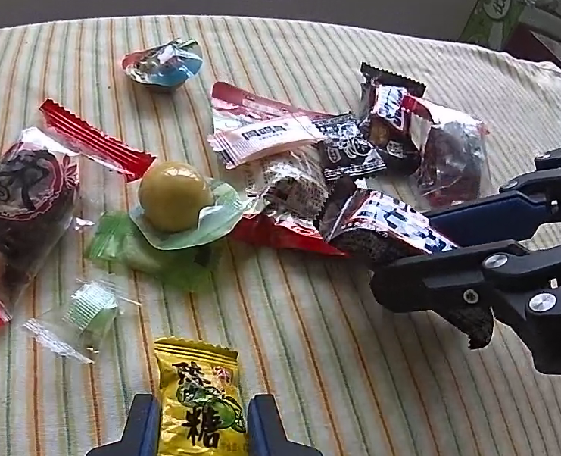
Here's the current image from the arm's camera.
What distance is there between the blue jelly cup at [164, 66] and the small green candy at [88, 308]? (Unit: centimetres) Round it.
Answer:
~13 centimetres
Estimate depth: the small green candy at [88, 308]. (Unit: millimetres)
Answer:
~133 millimetres
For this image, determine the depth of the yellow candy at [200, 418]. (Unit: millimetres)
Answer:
~113 millimetres
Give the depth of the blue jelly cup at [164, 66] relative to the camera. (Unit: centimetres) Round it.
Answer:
~22 centimetres
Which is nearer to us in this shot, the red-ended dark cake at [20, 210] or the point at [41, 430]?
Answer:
The point at [41, 430]
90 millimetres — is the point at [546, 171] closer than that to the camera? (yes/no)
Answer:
No
